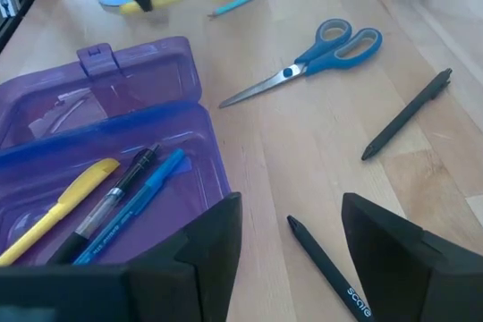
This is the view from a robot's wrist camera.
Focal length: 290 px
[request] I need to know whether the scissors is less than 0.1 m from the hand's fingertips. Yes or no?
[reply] no
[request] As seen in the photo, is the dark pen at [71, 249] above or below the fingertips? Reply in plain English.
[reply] In the photo, the dark pen at [71, 249] is below the fingertips.
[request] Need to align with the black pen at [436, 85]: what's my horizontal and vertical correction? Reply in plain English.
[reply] Go 0.150 m right and 0.027 m up.
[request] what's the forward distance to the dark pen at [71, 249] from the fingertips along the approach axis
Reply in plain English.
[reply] It's 0.076 m.
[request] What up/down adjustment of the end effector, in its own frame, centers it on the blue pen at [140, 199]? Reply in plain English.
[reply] For the arm to point straight at the blue pen at [140, 199], its up/down shift in the end effector's frame is 0.052 m down.
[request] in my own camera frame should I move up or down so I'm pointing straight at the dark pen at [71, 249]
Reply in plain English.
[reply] Go down.
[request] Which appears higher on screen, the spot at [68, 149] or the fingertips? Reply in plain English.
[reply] In the camera image, the spot at [68, 149] appears higher than the fingertips.
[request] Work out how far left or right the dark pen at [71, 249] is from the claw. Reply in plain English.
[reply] Best guess: 0.151 m left.
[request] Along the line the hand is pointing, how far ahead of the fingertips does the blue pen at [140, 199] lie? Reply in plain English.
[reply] Approx. 0.107 m.
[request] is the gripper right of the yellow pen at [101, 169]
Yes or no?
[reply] yes
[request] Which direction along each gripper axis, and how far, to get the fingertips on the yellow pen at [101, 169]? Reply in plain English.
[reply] Move the gripper 0.148 m left, 0.034 m down and 0.126 m forward.
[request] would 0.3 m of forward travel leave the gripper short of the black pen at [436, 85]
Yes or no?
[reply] no
